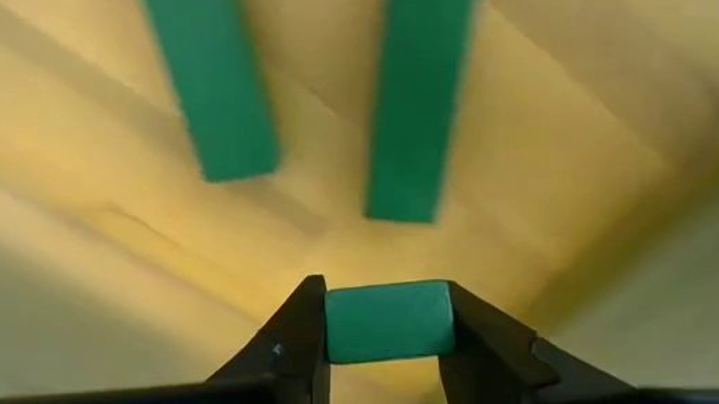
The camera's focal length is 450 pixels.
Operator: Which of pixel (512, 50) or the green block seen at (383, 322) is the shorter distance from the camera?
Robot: The green block seen at (383, 322).
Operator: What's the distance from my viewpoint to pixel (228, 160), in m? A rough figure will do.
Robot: Approx. 0.15 m.
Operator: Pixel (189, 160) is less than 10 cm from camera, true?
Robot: No.
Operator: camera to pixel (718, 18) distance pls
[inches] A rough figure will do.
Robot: Approx. 5 in.
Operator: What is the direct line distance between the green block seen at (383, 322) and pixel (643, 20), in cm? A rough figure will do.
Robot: Approx. 12 cm.
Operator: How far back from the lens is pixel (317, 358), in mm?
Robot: Approx. 68 mm.
